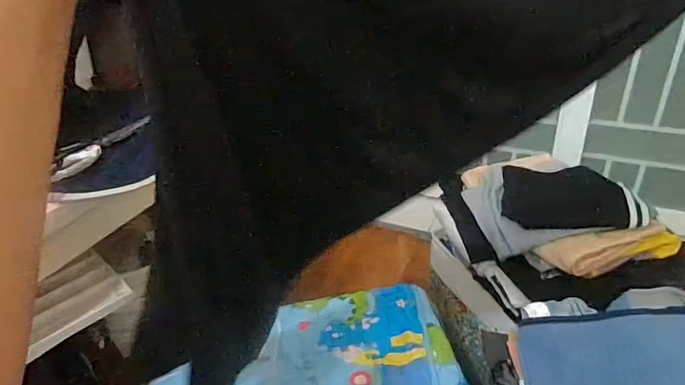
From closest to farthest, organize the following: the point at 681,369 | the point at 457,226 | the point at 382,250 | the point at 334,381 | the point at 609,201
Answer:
the point at 681,369, the point at 334,381, the point at 609,201, the point at 457,226, the point at 382,250

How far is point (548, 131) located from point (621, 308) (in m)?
0.93

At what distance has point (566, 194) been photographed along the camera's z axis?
938mm

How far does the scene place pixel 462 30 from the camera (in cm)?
34.7

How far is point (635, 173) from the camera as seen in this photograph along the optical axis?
58.75 inches

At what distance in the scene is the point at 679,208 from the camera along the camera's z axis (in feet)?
5.42

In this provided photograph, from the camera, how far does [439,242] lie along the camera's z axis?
1.17 metres

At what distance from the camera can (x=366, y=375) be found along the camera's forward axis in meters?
0.80

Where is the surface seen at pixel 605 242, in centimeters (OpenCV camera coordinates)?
(46.7, 8.8, 85.5)

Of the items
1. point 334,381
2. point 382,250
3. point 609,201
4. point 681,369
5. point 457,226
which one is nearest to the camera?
point 681,369

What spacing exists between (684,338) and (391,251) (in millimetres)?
1021

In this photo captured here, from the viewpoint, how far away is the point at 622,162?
1.50m

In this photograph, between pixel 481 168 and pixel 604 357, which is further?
pixel 481 168

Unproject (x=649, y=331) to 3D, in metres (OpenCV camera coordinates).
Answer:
(0.395, 0.179, 0.622)

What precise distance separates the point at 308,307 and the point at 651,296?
566 millimetres

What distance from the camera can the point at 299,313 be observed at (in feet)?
3.01

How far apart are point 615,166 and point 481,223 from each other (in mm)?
797

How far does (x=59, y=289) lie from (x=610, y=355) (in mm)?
800

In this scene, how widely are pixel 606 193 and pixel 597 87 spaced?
62.8cm

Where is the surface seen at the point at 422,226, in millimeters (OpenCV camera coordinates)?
(275, 116, 1662)

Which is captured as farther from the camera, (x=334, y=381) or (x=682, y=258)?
(x=682, y=258)

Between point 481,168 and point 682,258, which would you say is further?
point 481,168

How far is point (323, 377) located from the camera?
799 millimetres
